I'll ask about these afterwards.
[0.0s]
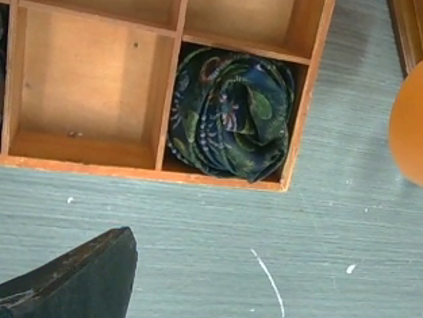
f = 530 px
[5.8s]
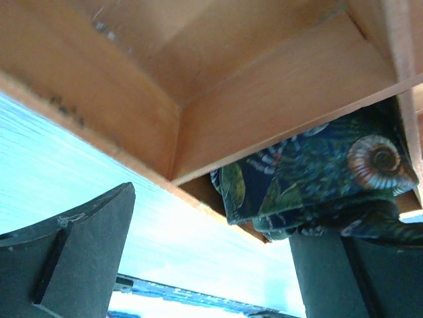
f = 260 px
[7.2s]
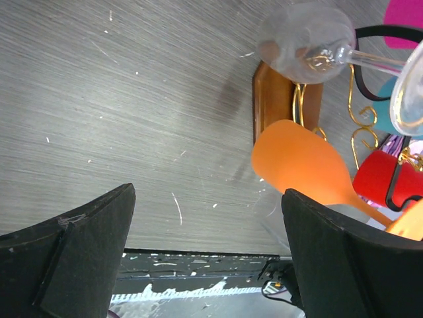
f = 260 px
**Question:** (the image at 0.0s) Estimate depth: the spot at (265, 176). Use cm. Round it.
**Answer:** 33 cm

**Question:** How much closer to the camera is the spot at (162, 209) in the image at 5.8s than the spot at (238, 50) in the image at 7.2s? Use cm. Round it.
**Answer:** 14 cm

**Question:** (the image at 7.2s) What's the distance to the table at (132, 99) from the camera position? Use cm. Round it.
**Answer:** 34 cm

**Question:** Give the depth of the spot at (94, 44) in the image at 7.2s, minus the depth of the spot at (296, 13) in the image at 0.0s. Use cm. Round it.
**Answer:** -6 cm

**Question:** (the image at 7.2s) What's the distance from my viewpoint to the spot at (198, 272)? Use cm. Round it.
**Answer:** 57 cm

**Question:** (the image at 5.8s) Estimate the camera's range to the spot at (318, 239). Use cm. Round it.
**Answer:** 10 cm

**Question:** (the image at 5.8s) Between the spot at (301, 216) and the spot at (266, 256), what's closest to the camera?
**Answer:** the spot at (301, 216)

